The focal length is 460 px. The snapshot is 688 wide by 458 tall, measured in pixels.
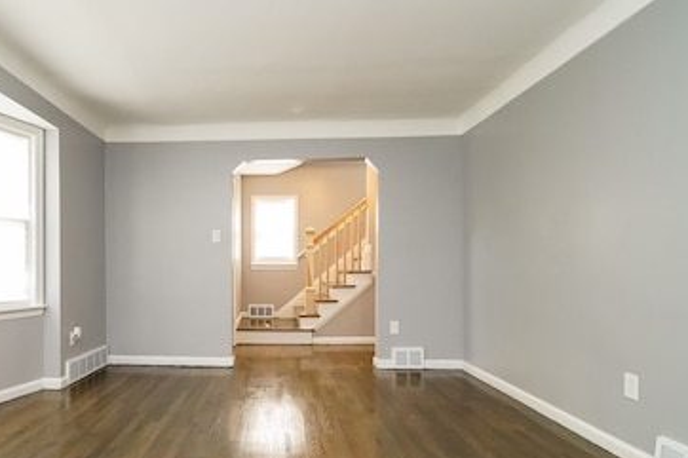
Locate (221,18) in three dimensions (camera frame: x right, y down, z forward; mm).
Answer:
(-776, -1272, 2838)

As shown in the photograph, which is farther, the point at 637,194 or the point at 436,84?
the point at 436,84

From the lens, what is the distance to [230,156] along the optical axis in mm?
4947

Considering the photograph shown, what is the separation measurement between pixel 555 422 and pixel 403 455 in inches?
51.2

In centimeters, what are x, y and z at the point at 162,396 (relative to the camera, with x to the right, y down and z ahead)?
(-152, 139, 352)

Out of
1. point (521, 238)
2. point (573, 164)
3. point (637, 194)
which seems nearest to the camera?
point (637, 194)

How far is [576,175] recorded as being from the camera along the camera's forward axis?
3.36m

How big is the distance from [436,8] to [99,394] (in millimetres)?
3715

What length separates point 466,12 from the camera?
3.11 meters

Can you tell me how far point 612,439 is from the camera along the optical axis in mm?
2873

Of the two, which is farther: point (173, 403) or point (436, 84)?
point (436, 84)

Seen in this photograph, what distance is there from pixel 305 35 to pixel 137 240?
2893 mm

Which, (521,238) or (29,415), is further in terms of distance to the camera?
(521,238)

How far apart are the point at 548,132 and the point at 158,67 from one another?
2.87 metres

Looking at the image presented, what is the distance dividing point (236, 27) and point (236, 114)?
177cm

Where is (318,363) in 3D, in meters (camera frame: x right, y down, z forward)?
(-0.34, 1.54, 5.17)

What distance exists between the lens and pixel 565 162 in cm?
348

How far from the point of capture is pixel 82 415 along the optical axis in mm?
2928

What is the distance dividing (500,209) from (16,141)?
164 inches

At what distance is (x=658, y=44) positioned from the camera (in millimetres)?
2761

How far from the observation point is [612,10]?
121 inches

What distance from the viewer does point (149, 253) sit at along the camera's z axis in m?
4.75

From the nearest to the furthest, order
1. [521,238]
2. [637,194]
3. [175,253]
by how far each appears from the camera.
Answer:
1. [637,194]
2. [521,238]
3. [175,253]
